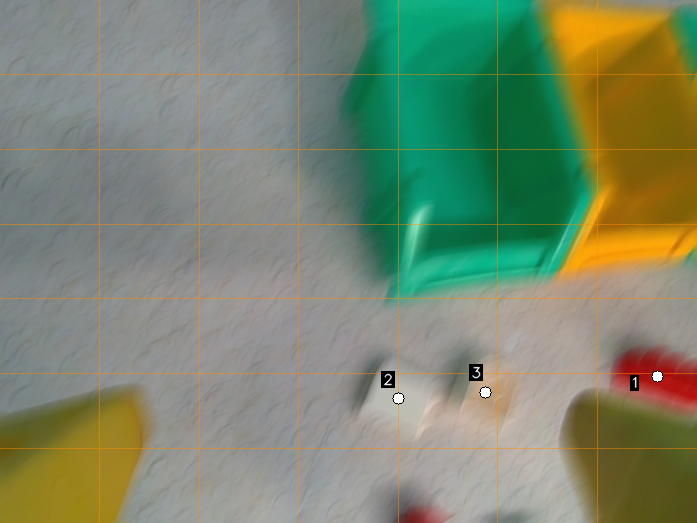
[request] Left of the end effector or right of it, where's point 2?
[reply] Right
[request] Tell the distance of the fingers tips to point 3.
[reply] Approximately 19.8 cm
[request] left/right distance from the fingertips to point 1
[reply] Right 20.9 cm
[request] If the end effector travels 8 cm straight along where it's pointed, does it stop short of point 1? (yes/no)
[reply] Yes
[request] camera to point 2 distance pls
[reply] Approximately 25.6 cm
